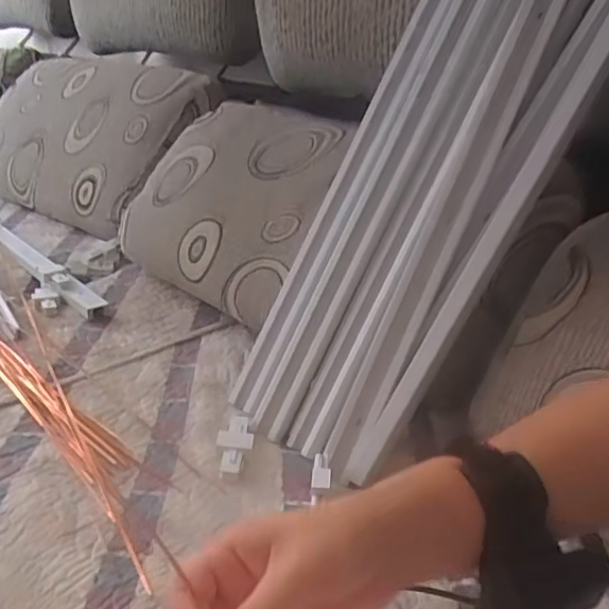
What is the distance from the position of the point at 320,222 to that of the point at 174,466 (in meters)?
0.293

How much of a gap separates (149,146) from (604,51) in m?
0.653

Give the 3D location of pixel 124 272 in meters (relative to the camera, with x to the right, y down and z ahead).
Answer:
(-0.267, -0.047, 0.928)

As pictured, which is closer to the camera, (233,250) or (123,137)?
(233,250)

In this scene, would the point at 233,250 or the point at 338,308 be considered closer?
the point at 338,308

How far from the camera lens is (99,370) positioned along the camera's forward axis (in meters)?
0.694

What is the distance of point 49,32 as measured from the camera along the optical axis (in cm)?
140.6

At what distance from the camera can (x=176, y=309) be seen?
2.768ft

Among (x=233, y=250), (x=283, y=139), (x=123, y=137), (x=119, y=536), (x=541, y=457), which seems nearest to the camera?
(x=541, y=457)

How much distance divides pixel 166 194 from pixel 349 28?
0.304 metres

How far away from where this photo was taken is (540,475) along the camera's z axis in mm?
347

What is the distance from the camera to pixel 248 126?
37.28 inches

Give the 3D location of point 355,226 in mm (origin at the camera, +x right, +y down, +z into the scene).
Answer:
(48, -74, 648)

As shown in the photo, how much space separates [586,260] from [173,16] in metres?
0.754

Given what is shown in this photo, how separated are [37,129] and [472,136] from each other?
31.33 inches

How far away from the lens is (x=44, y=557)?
17.84 inches

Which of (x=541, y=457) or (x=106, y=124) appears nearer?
(x=541, y=457)

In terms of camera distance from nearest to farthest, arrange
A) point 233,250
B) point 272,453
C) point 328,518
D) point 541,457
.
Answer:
point 328,518, point 541,457, point 272,453, point 233,250

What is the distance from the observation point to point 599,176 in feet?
2.349

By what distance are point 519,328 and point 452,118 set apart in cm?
20.5

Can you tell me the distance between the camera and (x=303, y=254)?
68.0 cm

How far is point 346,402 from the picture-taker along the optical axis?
0.597m

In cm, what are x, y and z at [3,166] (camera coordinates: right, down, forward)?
(-55.3, -25.3, 115.3)
